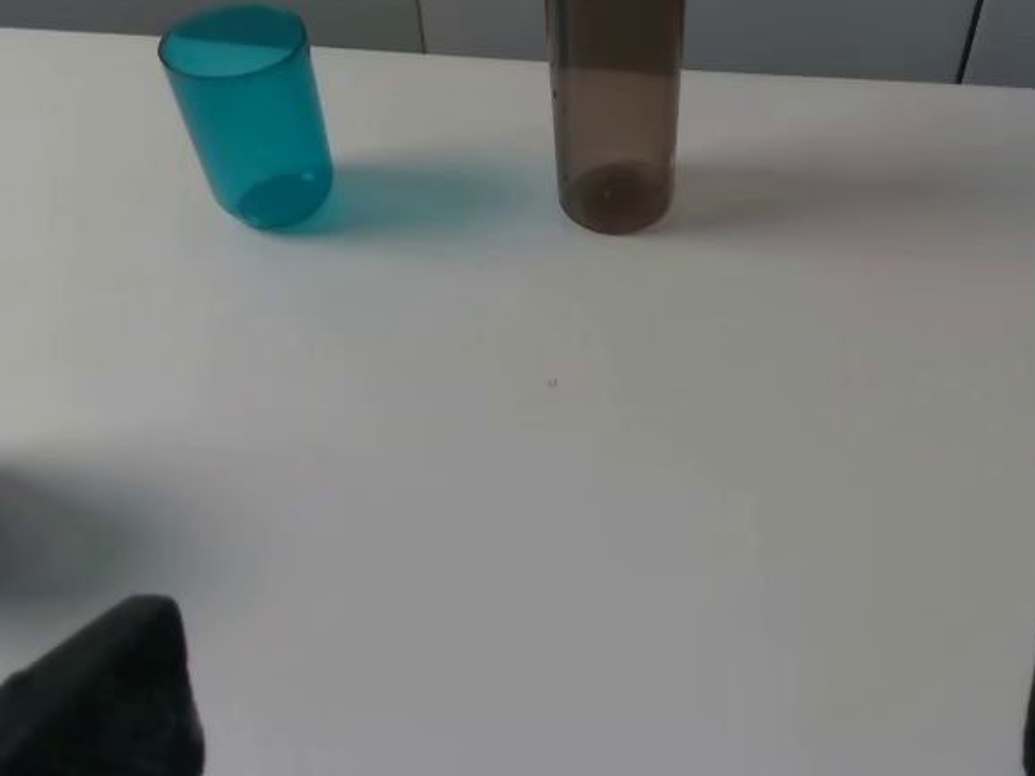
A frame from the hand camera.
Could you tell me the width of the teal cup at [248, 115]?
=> about 2.6 inches
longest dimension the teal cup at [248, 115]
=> about 4.5 inches
